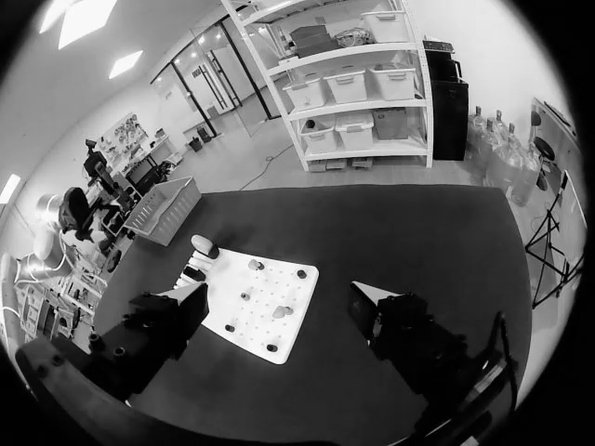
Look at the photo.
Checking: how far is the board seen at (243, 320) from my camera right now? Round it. Looks like 0.3 m.
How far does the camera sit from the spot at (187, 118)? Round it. Depth: 3.8 m.
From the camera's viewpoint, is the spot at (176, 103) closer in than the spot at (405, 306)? No.
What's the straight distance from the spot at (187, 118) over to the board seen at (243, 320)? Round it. That's roughly 4.9 m.
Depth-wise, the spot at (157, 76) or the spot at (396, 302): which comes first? Pretty sure it's the spot at (396, 302).
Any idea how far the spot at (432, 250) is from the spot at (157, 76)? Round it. About 5.4 m.
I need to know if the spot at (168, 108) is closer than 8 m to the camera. Yes.
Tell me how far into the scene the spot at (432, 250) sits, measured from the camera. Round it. Depth: 0.2 m.
